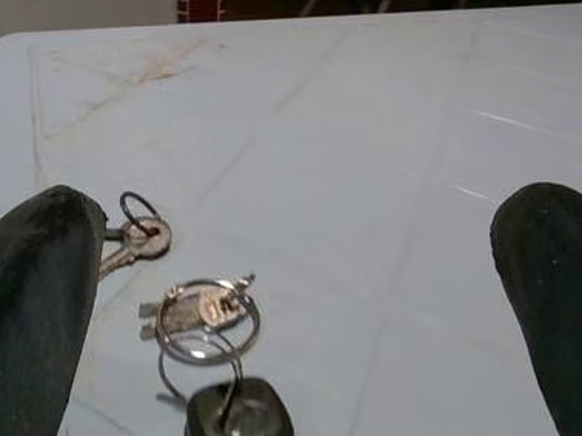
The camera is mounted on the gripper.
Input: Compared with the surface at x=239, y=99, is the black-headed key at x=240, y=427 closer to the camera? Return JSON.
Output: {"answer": true}
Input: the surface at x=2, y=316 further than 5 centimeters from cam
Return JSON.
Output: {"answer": true}
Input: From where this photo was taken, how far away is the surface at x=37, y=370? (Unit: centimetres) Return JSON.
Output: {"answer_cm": 7.3}
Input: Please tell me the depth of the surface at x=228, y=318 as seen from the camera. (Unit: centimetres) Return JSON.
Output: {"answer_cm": 25.7}
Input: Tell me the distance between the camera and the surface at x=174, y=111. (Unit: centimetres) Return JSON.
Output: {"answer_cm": 41.3}
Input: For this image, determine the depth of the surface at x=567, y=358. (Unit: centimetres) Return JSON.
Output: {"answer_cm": 8.3}
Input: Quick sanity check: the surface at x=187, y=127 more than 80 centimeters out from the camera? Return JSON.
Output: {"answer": false}
